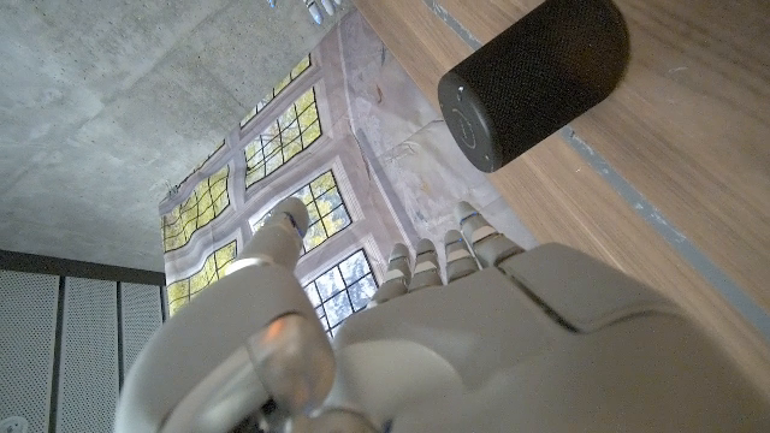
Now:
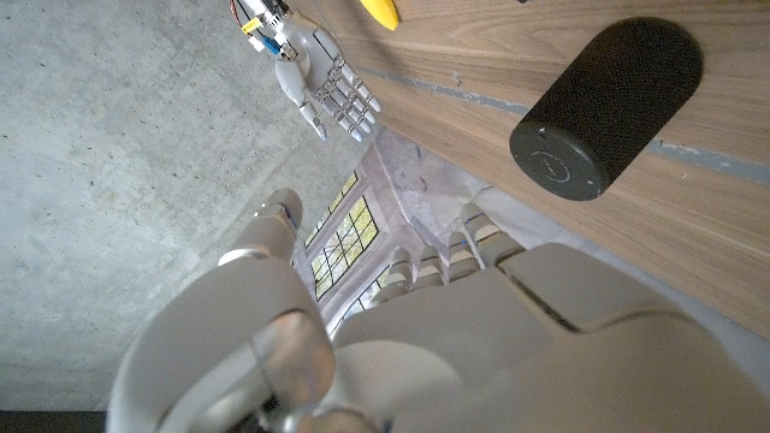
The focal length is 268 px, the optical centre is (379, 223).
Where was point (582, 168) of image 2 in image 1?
[484, 142]
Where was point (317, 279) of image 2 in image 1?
[248, 166]
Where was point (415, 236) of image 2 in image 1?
[357, 150]
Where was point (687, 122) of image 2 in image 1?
[595, 122]
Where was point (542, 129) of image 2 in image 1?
[460, 88]
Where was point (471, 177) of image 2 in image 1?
[426, 104]
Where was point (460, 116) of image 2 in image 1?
[426, 29]
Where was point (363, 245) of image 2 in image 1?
[304, 145]
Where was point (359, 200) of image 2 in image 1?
[308, 91]
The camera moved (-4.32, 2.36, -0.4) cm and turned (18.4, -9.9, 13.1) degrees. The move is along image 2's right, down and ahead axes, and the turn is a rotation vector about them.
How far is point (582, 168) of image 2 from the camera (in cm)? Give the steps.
In image 1: (484, 142)
Lens distortion: small
Corrected for the turn = (484, 142) rotated by (-18.4, 9.9, -13.1) degrees = (521, 200)
Parallax in x = 521 - 582 = -61 px
Pixels from centre = 521 - 379 = 142 px
Depth = (focal length · move right - pixels from centre · move ahead) / parallax = (268 · (-4.32) - 142 · (-0.4)) / (-61) = (-1157.76 - (-56.8)) / (-61) = -1100.96 / (-61) = 18.0 cm
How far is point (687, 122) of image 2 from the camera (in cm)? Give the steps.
In image 1: (595, 122)
Lens distortion: small, but non-square pixels can throw off triangulation
Depth ≈ 21.7 cm
